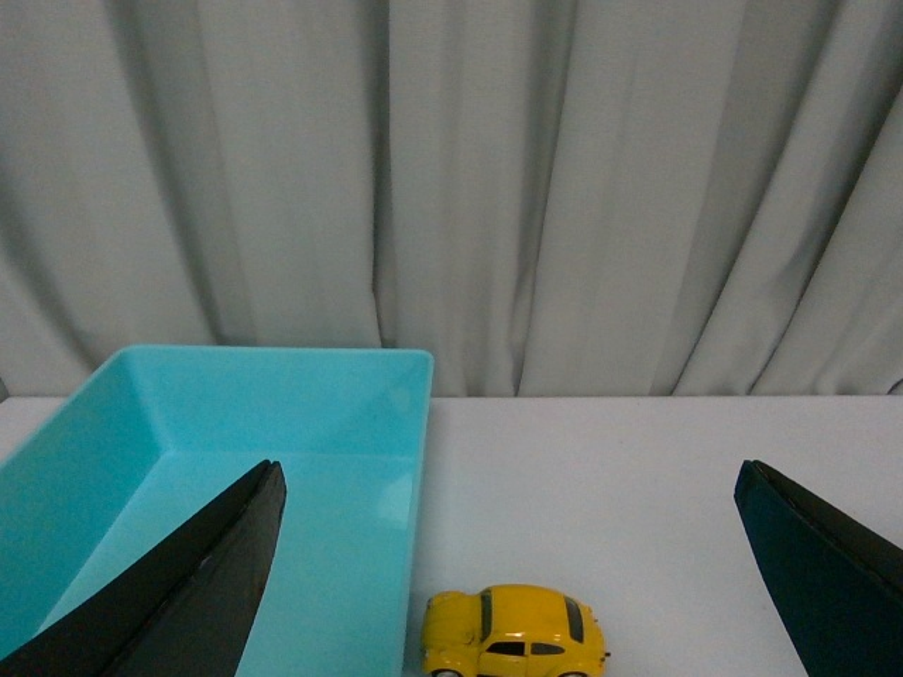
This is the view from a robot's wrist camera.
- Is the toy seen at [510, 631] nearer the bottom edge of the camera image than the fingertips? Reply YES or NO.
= YES
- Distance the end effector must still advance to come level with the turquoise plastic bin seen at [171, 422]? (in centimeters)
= 29.0
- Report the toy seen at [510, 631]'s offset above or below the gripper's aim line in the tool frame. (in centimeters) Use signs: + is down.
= 20.5
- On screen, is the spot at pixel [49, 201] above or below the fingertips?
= above
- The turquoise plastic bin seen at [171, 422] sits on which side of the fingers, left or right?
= left
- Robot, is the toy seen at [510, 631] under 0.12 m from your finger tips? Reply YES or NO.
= NO
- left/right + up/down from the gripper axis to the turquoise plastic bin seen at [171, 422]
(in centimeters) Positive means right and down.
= (-23.8, 21.4)
